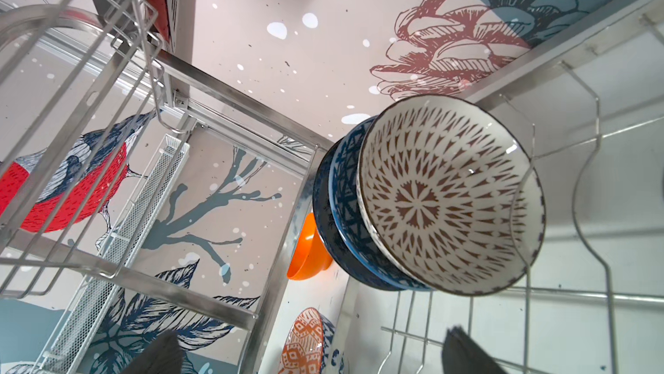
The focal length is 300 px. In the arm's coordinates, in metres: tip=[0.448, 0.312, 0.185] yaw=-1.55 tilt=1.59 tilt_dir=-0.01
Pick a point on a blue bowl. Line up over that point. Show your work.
Blue bowl: pixel (361, 245)
Spot straight below the gripper: below the picture
Offset right in the picture ≈ -0.004 m
Offset up in the picture ≈ 0.081 m
Picture right, in the arm's axes = (cos(yaw), sin(yaw)) = (cos(-1.55), sin(-1.55)) = (0.021, -1.000)
Picture up, in the arm's axes = (-sin(yaw), cos(yaw)) = (1.000, 0.021)
Move = offset right × picture right + offset up × picture up = -0.004 × (0.021, -1.000) + 0.081 × (1.000, 0.021) = (0.081, 0.006) m
New position = tip + move = (0.448, 0.312) + (0.081, 0.006) = (0.529, 0.318) m
Length of the move = √(0.081² + 0.006²) = 0.081 m
Lined up before moving (within 0.02 m)? 0.081 ≥ 0.02, so no
